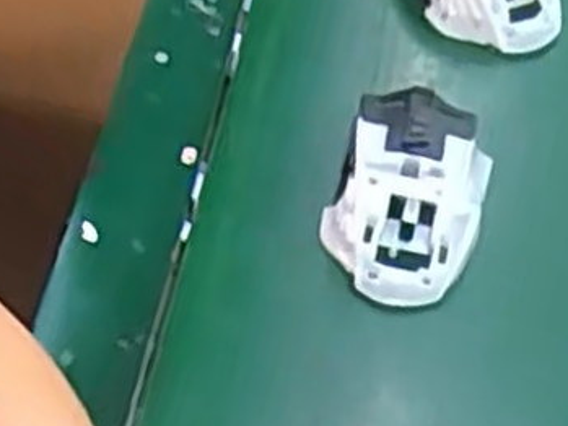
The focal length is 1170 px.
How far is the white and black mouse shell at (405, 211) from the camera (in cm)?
51.6
